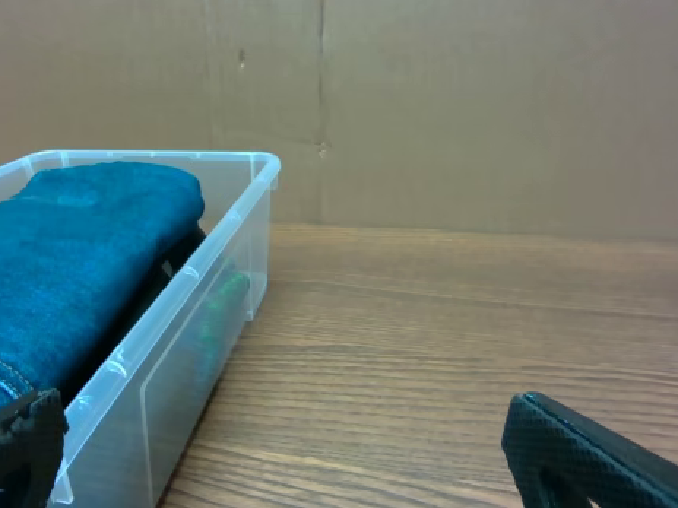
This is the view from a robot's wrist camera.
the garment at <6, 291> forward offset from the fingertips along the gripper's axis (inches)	6.1
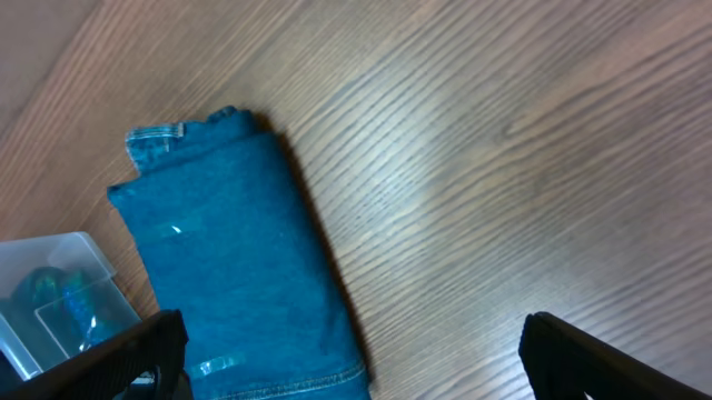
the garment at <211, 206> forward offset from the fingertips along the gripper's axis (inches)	8.5
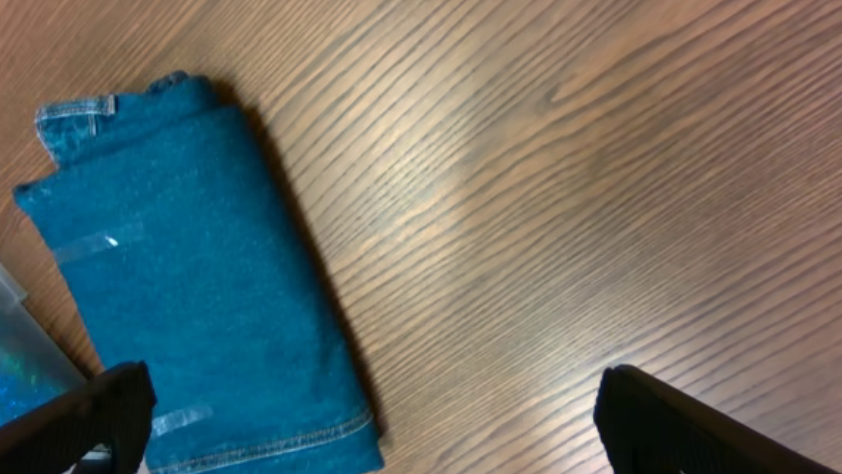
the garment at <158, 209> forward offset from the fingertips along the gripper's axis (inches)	8.3
